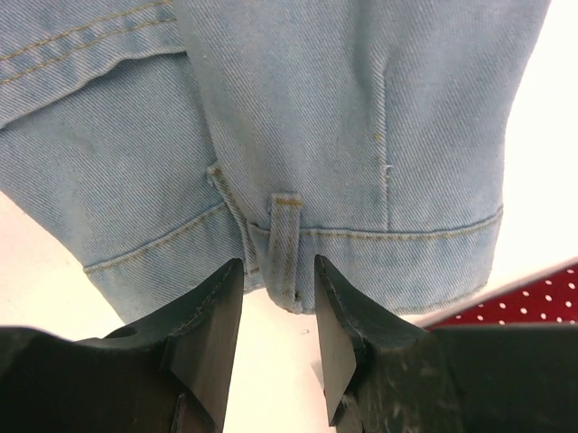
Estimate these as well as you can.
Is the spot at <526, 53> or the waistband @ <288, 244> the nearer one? Pretty sure it's the spot at <526, 53>.
